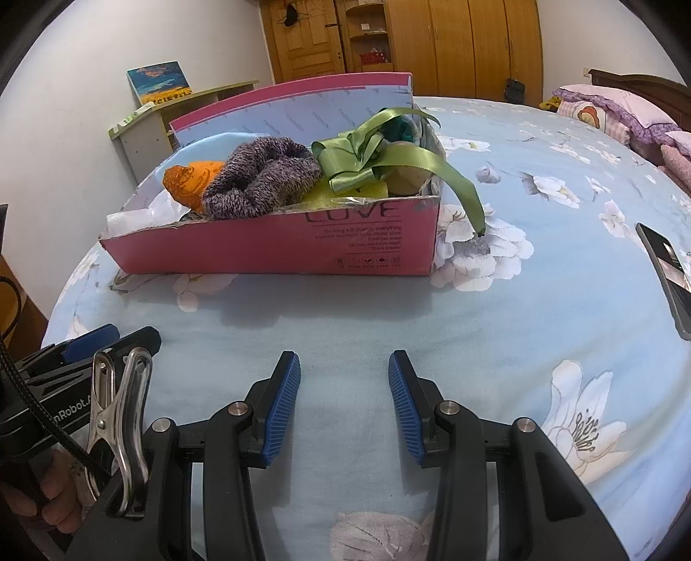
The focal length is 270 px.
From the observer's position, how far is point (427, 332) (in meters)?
0.121

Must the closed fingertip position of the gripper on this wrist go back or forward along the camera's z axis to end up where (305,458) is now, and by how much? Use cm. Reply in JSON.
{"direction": "back", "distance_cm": 3.7}

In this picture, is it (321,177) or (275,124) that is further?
(275,124)

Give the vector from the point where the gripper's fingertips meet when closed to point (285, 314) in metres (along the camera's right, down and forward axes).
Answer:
(-0.034, -0.023, 0.013)

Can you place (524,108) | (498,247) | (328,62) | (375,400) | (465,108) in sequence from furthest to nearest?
1. (328,62)
2. (524,108)
3. (465,108)
4. (498,247)
5. (375,400)

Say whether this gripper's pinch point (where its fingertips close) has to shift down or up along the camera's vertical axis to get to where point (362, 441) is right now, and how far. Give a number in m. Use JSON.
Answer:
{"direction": "down", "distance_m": 0.025}

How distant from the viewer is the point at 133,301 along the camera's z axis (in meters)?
0.166

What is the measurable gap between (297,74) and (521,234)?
3.533 m

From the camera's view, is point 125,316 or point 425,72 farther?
point 425,72

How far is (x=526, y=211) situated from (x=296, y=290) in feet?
0.584

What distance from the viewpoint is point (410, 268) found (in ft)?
0.474

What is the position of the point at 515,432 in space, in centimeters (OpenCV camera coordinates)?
(5.3, 4.5, 6.2)

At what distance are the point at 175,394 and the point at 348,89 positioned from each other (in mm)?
270

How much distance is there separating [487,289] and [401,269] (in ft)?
0.162

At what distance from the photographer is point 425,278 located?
0.476ft

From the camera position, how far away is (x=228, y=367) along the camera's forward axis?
0.124 meters

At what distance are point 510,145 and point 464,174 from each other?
0.720 feet

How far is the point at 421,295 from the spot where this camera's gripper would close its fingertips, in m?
0.052

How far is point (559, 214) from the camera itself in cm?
15.9

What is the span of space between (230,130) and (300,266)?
210 millimetres

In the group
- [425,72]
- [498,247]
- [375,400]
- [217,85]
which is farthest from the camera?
[425,72]

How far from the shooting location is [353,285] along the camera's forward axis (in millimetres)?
150

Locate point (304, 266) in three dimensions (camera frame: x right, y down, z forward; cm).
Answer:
(-2.4, -1.3, 15.2)

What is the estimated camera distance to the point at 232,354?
0.130 metres

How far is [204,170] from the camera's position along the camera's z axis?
15.3cm

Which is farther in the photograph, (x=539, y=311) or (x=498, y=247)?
(x=498, y=247)

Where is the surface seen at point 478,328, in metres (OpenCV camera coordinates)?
(0.064, 0.019, 0.116)
